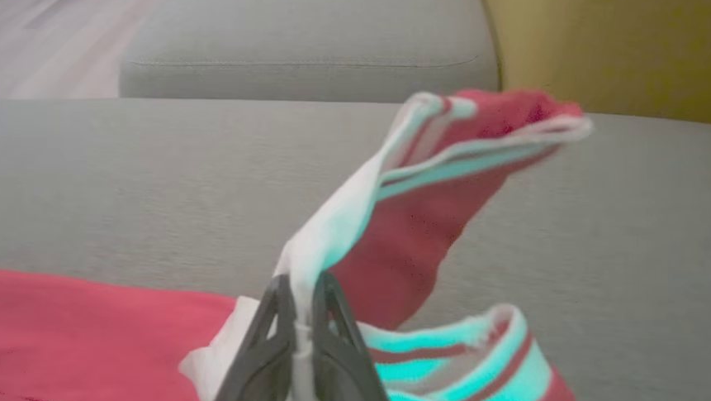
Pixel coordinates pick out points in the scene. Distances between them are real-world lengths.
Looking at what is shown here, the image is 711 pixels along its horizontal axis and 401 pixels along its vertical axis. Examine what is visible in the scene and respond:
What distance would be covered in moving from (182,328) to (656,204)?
13.34 inches

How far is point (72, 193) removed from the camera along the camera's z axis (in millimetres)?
311

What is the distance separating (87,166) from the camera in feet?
1.107

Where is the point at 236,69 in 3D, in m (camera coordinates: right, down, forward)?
(-0.165, -0.180, 0.570)

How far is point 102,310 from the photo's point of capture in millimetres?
224

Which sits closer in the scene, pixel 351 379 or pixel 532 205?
pixel 351 379

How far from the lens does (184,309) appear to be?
0.225 m

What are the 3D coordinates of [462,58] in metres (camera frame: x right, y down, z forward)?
(0.137, -0.184, 0.584)

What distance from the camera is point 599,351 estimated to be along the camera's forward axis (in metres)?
0.232

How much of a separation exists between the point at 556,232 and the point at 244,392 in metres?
0.276

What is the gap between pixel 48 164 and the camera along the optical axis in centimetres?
34.2

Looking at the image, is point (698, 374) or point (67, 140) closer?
point (698, 374)

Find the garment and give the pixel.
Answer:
(348, 221)

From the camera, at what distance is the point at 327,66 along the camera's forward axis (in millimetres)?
565

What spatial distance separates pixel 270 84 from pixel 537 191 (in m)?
0.384

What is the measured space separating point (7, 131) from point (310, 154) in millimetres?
333

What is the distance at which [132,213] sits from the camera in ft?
0.963

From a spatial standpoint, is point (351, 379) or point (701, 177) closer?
point (351, 379)
